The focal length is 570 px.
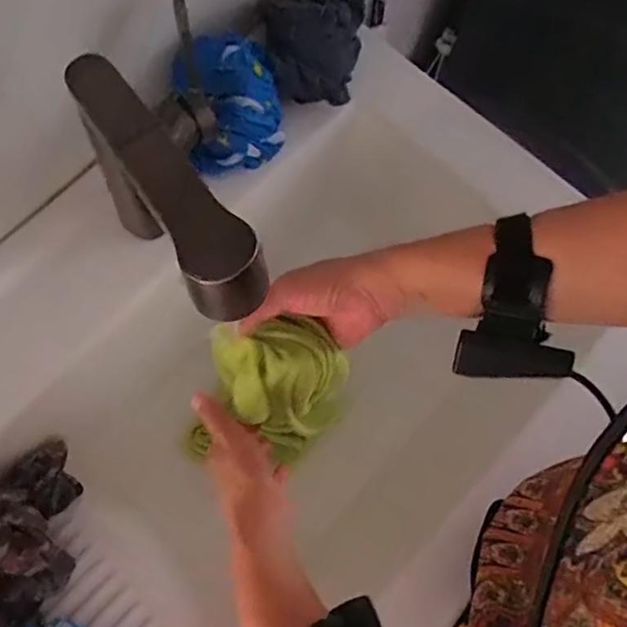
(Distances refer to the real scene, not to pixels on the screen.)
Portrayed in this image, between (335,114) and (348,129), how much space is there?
0.87 inches

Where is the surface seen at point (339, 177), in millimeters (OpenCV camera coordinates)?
(28, -152, 673)

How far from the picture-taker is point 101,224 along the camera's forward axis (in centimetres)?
56.1

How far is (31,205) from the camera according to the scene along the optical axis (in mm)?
521

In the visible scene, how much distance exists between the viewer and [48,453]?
52.3cm

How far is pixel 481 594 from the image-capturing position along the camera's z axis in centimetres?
35.8

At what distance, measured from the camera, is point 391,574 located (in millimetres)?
486

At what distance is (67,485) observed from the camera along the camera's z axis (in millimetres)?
516

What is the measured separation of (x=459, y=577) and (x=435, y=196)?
1.257 ft

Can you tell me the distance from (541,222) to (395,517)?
0.928 ft

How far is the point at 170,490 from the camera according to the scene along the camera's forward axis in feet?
2.097

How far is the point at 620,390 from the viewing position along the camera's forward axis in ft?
1.669

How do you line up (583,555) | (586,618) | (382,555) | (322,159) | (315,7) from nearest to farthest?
(586,618), (583,555), (382,555), (315,7), (322,159)

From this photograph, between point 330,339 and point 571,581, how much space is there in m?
0.229

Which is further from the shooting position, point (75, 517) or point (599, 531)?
point (75, 517)

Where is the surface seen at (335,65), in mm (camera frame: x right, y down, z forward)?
(18, -228, 560)

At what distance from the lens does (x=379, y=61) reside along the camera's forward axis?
617mm

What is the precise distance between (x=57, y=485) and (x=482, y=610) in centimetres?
38.4

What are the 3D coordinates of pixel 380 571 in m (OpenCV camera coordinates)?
(0.058, 0.225, 0.486)

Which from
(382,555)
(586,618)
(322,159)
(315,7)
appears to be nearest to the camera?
(586,618)

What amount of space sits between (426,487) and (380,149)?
0.340m

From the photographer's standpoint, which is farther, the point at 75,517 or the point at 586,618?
the point at 75,517

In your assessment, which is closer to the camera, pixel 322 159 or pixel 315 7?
pixel 315 7
